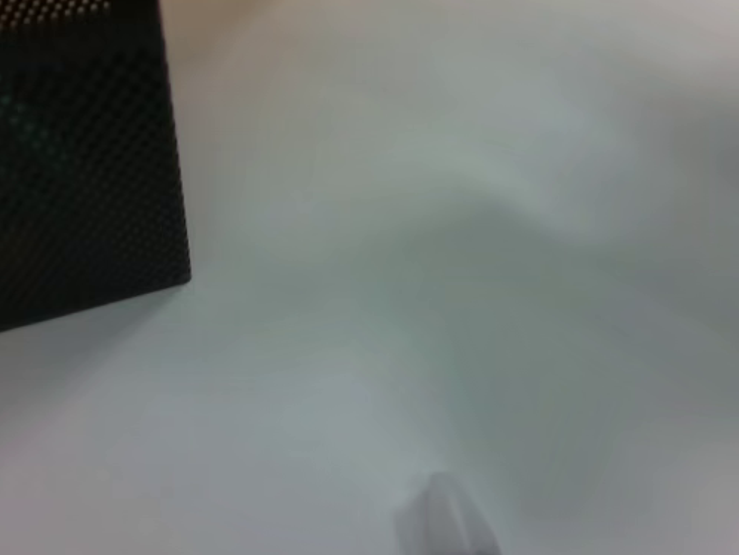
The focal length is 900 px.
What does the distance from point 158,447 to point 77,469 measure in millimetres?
18

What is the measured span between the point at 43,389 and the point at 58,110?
0.291 ft

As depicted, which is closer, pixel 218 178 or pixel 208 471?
pixel 208 471

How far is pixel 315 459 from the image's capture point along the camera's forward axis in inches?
8.04

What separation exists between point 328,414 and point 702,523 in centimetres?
8.9

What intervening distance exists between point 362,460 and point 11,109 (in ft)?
0.369

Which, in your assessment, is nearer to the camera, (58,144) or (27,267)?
(58,144)

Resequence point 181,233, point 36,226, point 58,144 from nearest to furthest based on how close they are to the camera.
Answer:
point 58,144 → point 36,226 → point 181,233

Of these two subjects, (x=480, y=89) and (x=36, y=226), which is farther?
(x=480, y=89)

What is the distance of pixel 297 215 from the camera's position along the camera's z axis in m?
0.226

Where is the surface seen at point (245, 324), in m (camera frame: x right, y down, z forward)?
(-0.029, 0.011, 0.214)

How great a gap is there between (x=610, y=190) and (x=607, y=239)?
0.047 feet

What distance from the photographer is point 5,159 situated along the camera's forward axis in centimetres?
14.1

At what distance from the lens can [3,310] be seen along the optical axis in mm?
193

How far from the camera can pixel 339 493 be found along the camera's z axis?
0.663 ft

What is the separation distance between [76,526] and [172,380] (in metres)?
0.037

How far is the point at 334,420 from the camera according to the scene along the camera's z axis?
0.208 m

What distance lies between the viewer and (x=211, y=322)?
21.3cm

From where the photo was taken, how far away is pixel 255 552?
0.195m

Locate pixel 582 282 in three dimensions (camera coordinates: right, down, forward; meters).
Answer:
(0.054, 0.001, 0.230)

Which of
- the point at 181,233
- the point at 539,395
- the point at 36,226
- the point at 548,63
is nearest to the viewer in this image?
the point at 36,226

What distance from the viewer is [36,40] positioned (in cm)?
11.8

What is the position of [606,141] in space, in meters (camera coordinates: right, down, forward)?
(0.063, -0.036, 0.246)
